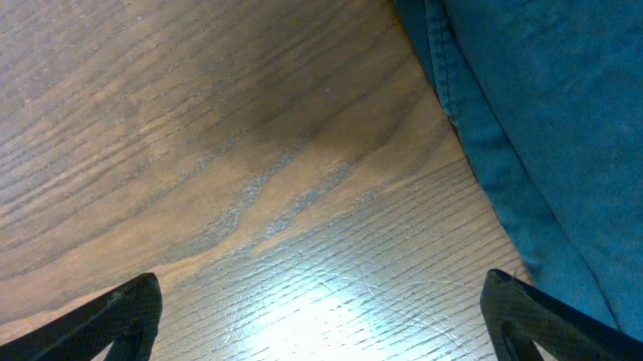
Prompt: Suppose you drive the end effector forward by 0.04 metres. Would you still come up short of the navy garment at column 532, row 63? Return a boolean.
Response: True

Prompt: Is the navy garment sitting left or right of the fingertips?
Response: Right.

